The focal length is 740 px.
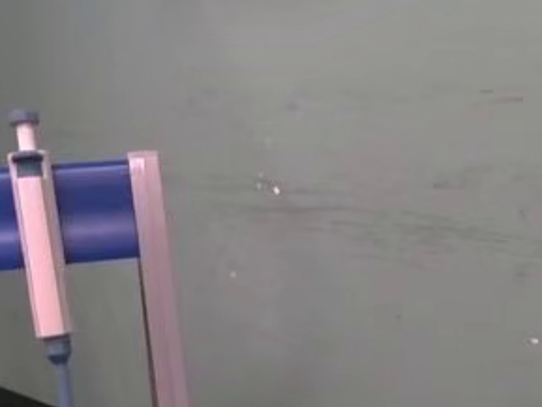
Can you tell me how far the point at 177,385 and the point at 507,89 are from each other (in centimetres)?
40.8

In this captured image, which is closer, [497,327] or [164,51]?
[497,327]

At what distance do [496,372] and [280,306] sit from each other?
0.941 feet

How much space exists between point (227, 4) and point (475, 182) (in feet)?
1.19

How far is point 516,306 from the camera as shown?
27.83 inches

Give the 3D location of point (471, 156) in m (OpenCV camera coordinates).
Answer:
(0.195, -0.044, 0.718)

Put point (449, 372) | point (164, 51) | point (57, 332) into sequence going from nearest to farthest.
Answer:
point (57, 332) < point (449, 372) < point (164, 51)

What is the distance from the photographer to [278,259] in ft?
2.95

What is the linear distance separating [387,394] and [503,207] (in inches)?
10.36

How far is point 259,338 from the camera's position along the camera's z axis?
0.94 meters

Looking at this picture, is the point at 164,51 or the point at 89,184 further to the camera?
the point at 164,51

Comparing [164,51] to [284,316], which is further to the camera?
[164,51]

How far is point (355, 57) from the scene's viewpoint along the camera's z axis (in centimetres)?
78.9

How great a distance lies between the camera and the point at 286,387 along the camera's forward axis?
3.036ft

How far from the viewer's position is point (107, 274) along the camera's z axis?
1.12 metres

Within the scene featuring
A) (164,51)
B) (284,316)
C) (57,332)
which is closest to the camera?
(57,332)

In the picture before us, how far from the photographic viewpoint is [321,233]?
2.792 ft

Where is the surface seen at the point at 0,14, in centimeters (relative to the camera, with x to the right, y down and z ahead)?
(-40.0, -27.7, 117.8)

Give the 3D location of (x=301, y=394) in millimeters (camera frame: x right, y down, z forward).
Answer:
(38, 241, 910)

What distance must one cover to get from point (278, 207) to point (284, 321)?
0.469 ft

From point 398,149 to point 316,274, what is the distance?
0.19 meters

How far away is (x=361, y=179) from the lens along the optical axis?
0.81 meters

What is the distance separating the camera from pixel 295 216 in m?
0.87
